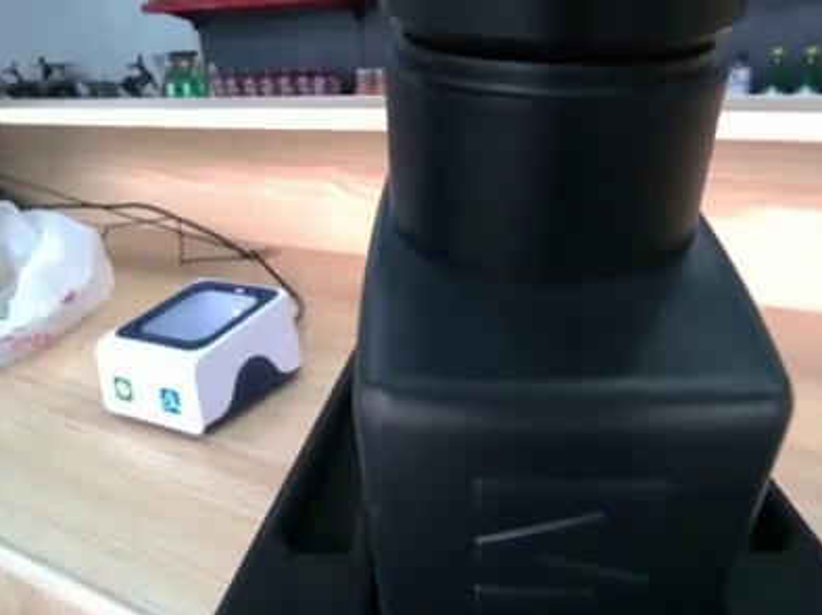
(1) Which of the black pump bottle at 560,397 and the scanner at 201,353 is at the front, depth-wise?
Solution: The black pump bottle is nearer.
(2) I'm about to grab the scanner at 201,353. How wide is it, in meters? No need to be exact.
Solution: 0.15 meters, roughly.
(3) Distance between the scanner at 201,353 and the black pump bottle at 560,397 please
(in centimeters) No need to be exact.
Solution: About 43 centimeters apart.
